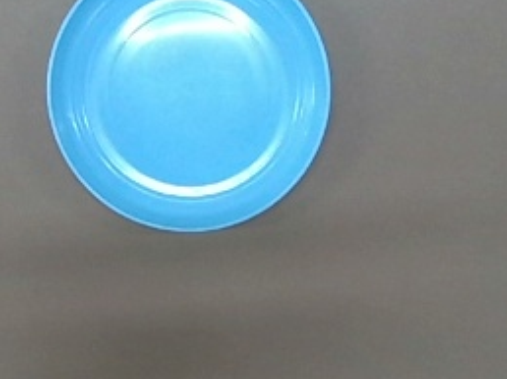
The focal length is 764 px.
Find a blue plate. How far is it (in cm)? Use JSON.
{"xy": [189, 87], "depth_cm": 54.7}
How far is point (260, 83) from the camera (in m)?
0.54
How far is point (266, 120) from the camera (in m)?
0.55
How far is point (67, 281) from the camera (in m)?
0.58
